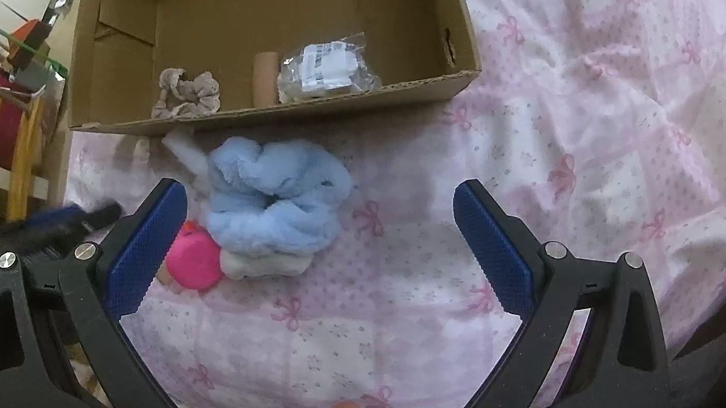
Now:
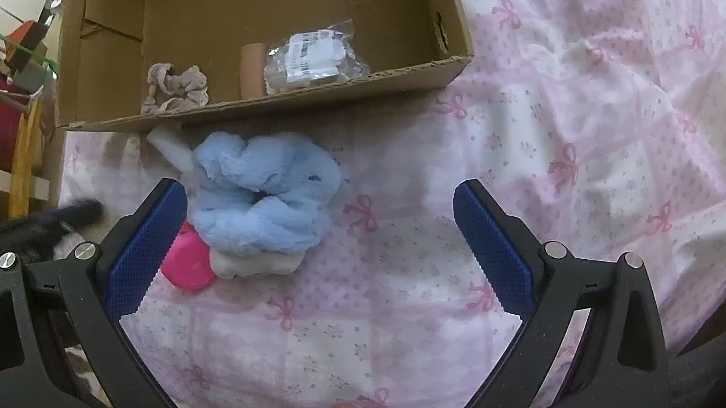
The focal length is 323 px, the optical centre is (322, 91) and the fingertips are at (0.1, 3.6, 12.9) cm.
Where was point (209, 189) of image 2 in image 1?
[224, 192]
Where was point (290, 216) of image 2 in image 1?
[303, 218]
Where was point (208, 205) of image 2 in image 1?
[221, 207]
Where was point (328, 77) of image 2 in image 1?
[341, 87]
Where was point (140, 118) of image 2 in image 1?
[156, 122]
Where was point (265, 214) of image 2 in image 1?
[279, 216]
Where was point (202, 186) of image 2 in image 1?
[216, 189]
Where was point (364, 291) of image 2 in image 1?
[368, 293]
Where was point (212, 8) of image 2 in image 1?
[225, 16]
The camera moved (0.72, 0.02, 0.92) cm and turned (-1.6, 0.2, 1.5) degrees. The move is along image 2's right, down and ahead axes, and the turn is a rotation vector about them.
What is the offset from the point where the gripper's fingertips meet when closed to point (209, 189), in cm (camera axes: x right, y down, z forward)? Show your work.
Match in image 1: (224, 192)
Lens distortion: too large to triangulate
Depth by eye ≈ 17.2 cm
Right of the camera ≈ -6.5 cm
Down from the camera ≈ 5.7 cm
From the fingertips = (right, down, depth) − fingertips = (-6.5, 5.7, 17.2) − (0.1, 3.6, 12.9) = (-6.6, 2.1, 4.3) cm
Between the fingers? no
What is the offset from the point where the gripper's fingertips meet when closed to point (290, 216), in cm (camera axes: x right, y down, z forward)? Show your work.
Match in image 1: (303, 218)
Lens distortion: too large to triangulate
Depth by eye ≈ 16.1 cm
Right of the camera ≈ -1.7 cm
Down from the camera ≈ 6.6 cm
From the fingertips = (right, down, depth) − fingertips = (-1.7, 6.6, 16.1) − (0.1, 3.6, 12.9) = (-1.8, 3.0, 3.2) cm
Between the fingers? no
